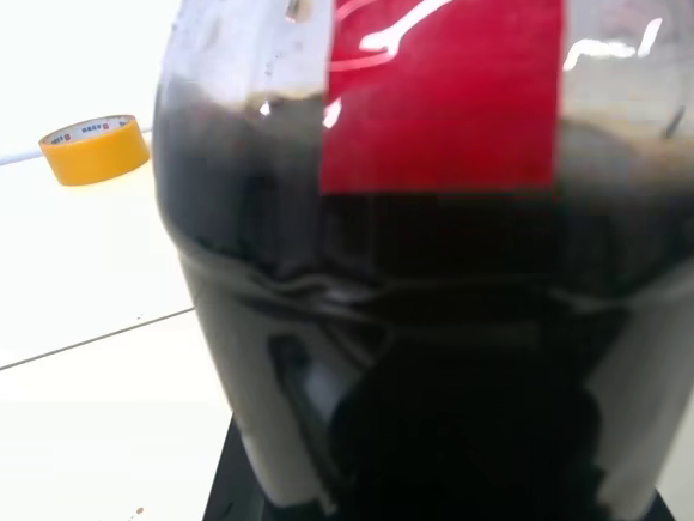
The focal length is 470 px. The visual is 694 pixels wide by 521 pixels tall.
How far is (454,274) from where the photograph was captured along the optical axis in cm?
12.7

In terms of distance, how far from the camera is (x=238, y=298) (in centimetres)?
14.2

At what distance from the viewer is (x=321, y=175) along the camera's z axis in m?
0.146

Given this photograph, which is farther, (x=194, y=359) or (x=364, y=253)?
(x=194, y=359)

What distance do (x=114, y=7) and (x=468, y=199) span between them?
1.718ft

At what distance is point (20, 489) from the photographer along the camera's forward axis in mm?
175

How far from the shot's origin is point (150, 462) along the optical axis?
176 millimetres

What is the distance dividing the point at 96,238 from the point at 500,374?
0.309 m

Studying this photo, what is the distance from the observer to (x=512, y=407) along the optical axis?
0.119 meters

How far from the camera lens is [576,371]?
4.73 inches

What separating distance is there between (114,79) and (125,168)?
0.159 m

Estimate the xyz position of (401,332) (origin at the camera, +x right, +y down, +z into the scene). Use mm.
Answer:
(15, 19, 125)

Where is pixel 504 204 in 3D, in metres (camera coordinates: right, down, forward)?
(0.046, -0.016, 0.135)

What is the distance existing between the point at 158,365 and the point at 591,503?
0.594 feet

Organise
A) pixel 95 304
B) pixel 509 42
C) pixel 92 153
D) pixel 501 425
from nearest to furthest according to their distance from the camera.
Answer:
1. pixel 501 425
2. pixel 509 42
3. pixel 95 304
4. pixel 92 153

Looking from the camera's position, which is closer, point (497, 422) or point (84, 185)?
point (497, 422)

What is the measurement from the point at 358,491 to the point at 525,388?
49 mm

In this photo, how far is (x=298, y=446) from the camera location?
0.126 metres

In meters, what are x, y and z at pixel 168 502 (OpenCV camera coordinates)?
(-0.060, 0.082, 0.161)

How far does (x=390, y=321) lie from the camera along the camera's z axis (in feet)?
0.414

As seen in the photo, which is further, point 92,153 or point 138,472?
point 92,153

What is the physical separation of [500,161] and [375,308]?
0.061m

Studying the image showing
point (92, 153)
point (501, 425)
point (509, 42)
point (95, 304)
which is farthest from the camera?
point (92, 153)
